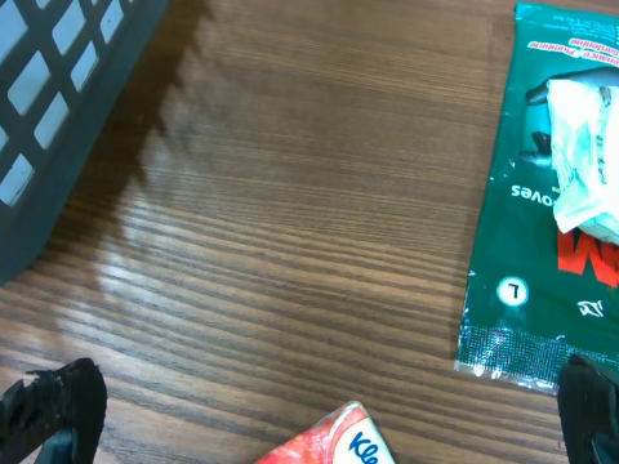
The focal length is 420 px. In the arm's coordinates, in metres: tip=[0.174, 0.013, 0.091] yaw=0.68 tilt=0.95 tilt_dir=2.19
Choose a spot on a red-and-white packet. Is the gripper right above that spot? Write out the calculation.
Red-and-white packet: pixel (344, 440)
Where the gripper would land: (318, 417)
Offset right in the image ≈ 0.011 m
Offset up in the image ≈ -0.010 m
Image right, in the arm's axes = (cos(yaw), sin(yaw)) = (cos(0.68), sin(0.68)) = (0.778, 0.629)
Image up, in the arm's axes = (-sin(yaw), cos(yaw)) = (-0.629, 0.778)
Move = offset right × image right + offset up × image up = 0.011 × (0.778, 0.629) + (-0.010) × (-0.629, 0.778) = (0.015, -0.001) m
New position = tip + move = (0.174, 0.013) + (0.015, -0.001) = (0.189, 0.012) m
Distance to move = √(0.015² + (-0.001)²) = 0.015 m
Lined up (within 0.02 m)? 0.015 < 0.02, so yes
